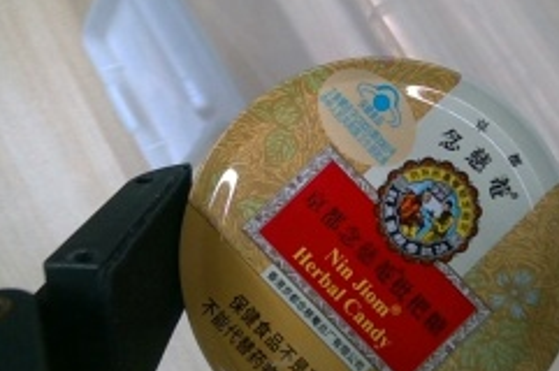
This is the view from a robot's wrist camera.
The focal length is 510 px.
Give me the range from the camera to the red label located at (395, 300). Around 75 millimeters
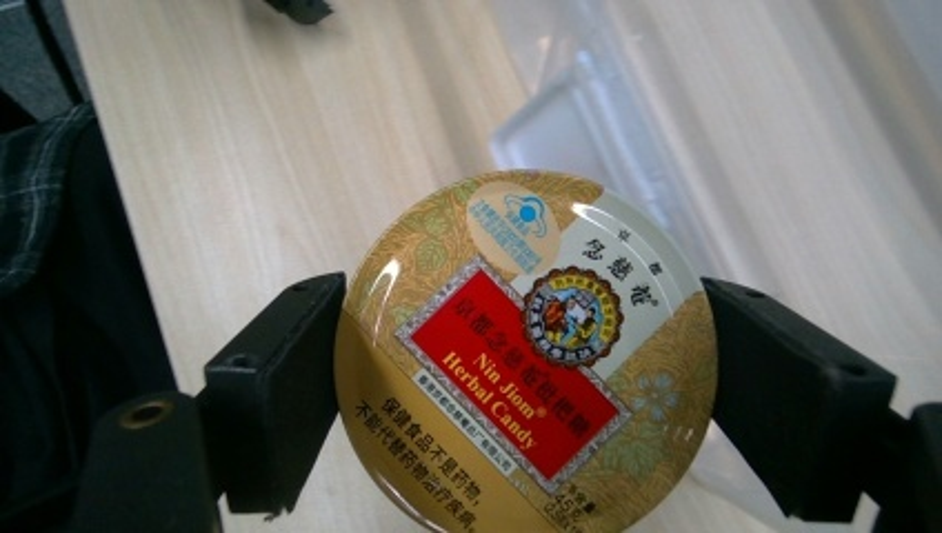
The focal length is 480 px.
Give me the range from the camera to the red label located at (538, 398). Around 75 millimeters
